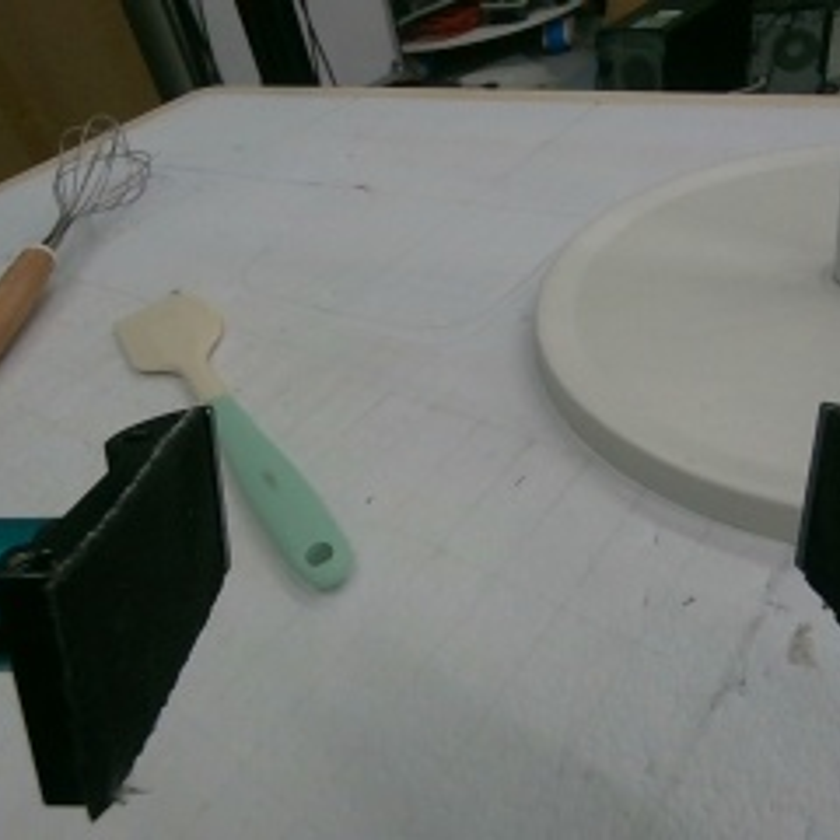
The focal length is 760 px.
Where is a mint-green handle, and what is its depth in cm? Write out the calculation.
Location: (281, 498)
Edge pixels: (254, 506), (301, 476)
Apparent size = sqrt((301 - 254)^2 + (506 - 476)^2) = 56 px
Actual size: about 1.6 cm
Distance = focal length * actual size / apparent size = 760 * 1.6 / 56 = 21.7 cm
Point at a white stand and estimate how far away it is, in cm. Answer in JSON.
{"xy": [705, 330], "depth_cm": 23.4}
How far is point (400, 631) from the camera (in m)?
0.187
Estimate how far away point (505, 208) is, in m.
0.357
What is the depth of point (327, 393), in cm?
27.3
